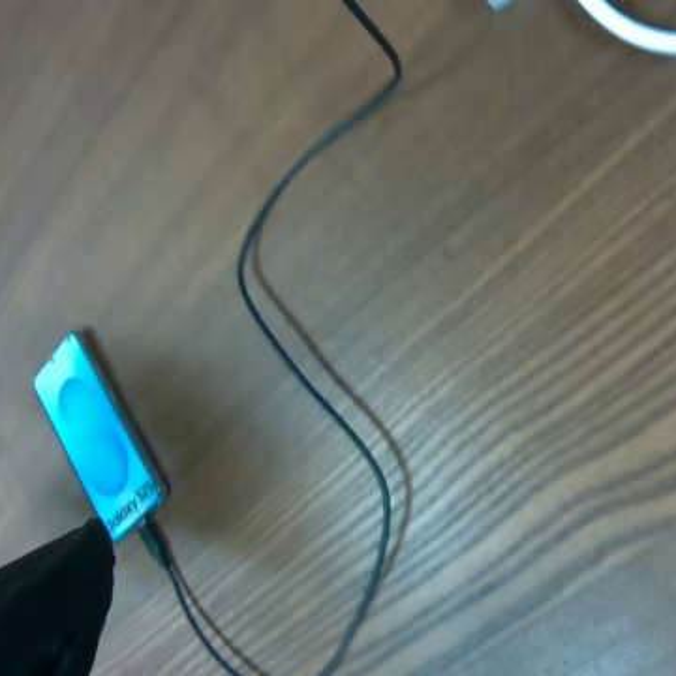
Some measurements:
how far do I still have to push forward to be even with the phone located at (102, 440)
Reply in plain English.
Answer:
Looking down the gripper's axis, the fingertips are behind the phone located at (102, 440) by 288 millimetres.
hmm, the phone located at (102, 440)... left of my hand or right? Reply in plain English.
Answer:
To grasp the phone located at (102, 440), the jaws have to slide left.
